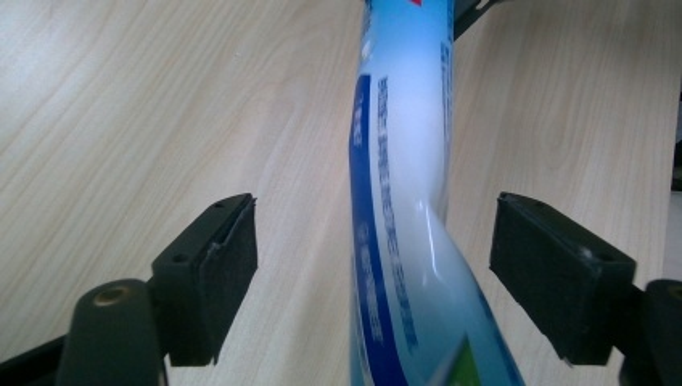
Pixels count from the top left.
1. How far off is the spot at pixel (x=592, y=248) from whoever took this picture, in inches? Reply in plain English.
The spot at pixel (x=592, y=248) sits about 2.8 in away.
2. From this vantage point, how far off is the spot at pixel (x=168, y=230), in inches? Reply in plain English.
The camera is 7.4 in from the spot at pixel (x=168, y=230).
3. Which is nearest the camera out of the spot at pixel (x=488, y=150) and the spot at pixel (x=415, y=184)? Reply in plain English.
It looks like the spot at pixel (x=415, y=184) is nearer.
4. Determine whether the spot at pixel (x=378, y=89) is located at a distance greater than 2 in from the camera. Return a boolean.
True
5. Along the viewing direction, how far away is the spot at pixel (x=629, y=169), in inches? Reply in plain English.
Estimated at 8.6 in.
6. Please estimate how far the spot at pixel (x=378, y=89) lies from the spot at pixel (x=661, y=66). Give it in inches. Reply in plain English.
I get 10.2 in.
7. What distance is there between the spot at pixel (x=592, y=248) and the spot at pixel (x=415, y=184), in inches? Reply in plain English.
approx 1.7 in
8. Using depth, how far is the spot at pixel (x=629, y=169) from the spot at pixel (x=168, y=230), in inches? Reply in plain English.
11.1 in
